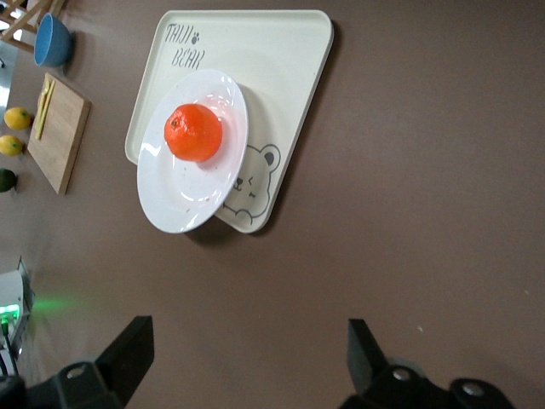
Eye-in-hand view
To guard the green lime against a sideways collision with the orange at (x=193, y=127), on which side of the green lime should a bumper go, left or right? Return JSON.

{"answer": "right"}

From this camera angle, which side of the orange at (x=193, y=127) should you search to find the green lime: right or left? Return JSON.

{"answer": "left"}

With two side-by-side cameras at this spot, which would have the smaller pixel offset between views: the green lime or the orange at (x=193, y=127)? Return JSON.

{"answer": "the green lime"}

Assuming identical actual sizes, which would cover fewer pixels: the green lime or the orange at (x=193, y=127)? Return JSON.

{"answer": "the green lime"}

